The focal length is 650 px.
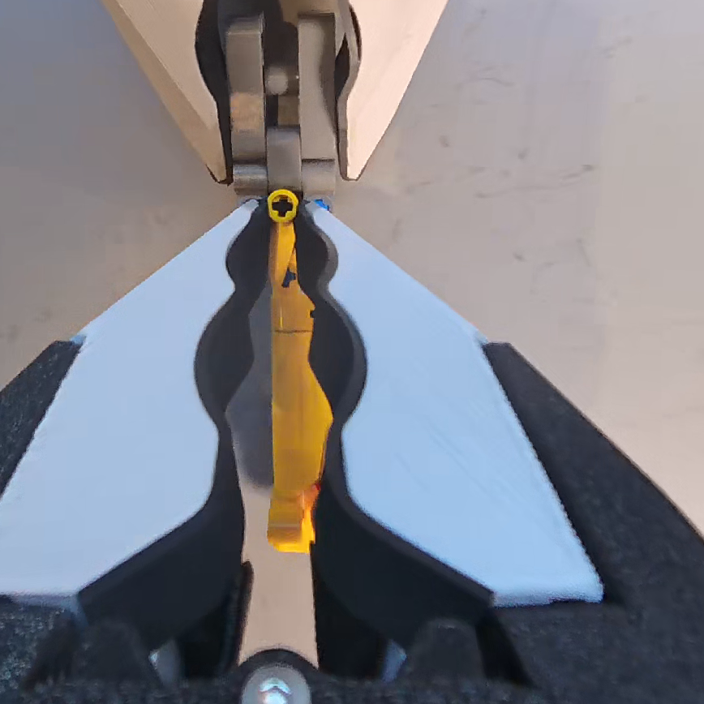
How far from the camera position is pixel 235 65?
0.434ft

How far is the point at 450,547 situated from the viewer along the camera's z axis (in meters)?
0.072

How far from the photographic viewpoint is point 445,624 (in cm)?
6.5

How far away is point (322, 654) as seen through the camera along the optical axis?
0.621ft

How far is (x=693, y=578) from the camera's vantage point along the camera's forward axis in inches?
2.84
